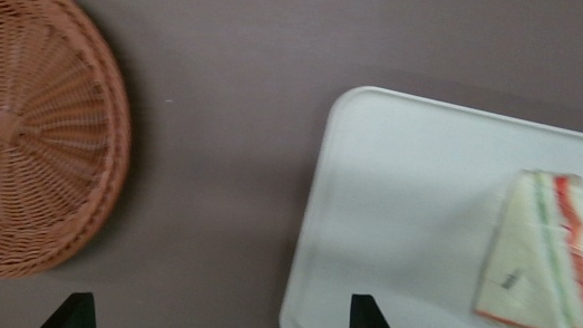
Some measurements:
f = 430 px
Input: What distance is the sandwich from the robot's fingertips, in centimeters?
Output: I'd put it at 34.2 cm.
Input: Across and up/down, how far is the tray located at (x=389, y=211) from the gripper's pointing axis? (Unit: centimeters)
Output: Go 13.5 cm right and 3.3 cm down.
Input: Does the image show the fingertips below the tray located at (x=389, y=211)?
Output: Yes.
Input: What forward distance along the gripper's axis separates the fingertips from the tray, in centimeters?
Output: Something like 23.3 cm.
